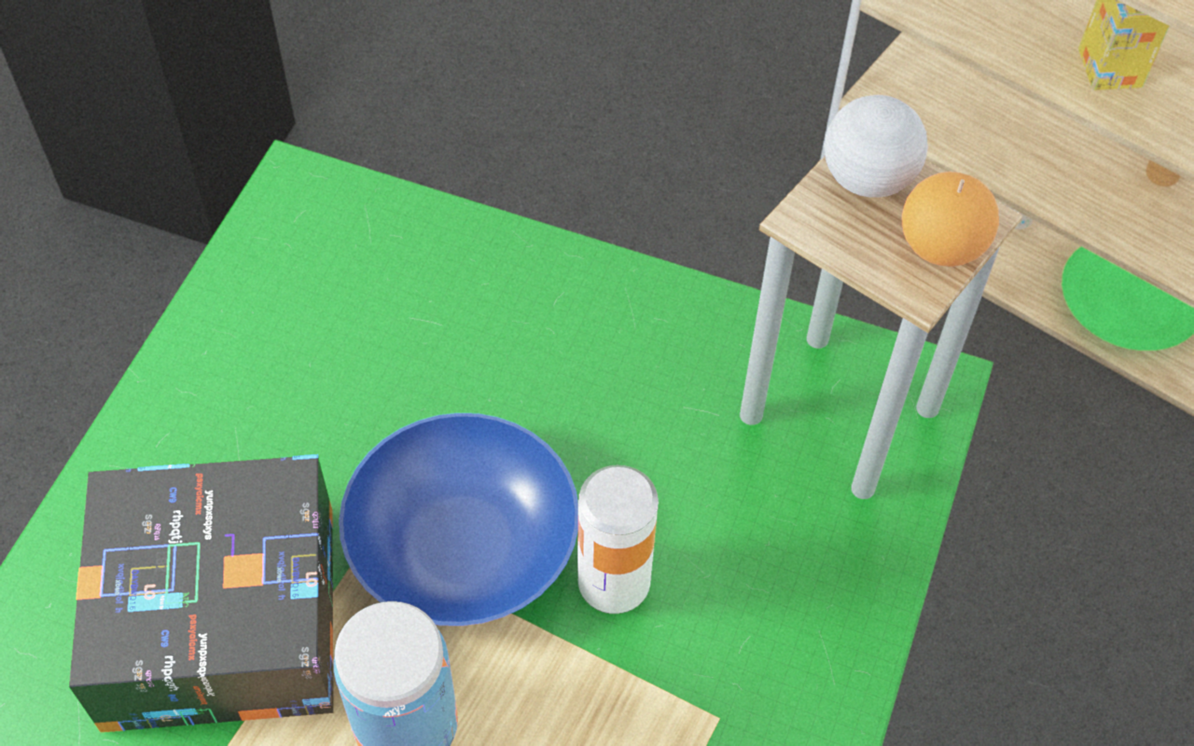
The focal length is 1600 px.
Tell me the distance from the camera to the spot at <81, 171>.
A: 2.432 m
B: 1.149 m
A
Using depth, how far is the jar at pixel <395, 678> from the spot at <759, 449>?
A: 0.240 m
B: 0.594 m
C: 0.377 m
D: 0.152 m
C
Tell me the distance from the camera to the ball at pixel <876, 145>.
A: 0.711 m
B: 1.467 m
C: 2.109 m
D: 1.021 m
D
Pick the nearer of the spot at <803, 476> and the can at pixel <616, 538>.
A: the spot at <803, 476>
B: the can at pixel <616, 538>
B
